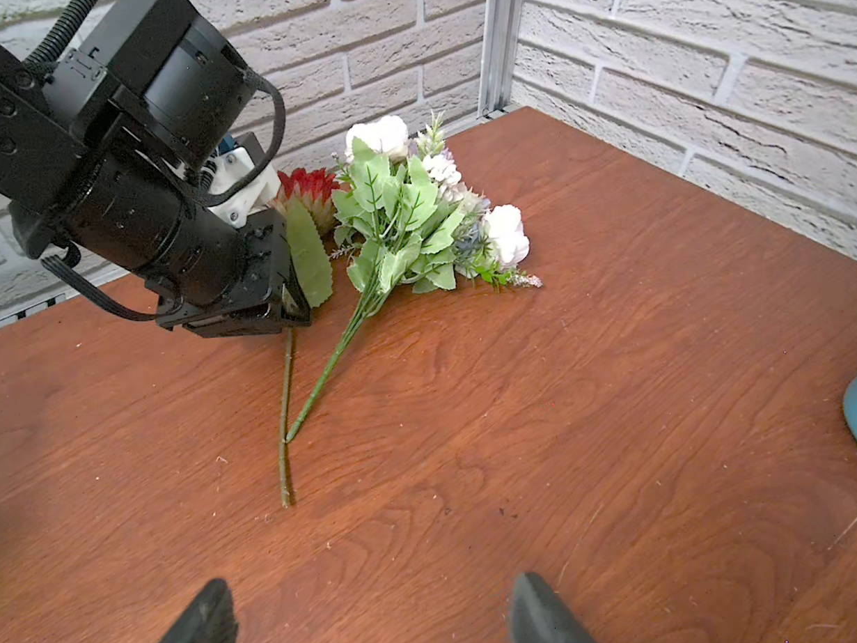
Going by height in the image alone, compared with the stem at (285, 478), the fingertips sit lower.
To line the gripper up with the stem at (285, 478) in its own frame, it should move 56 mm left and 142 mm down.
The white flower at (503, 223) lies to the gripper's right.
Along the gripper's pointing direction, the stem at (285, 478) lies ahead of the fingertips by 186 mm.
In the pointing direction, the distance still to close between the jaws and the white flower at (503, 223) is 351 mm.
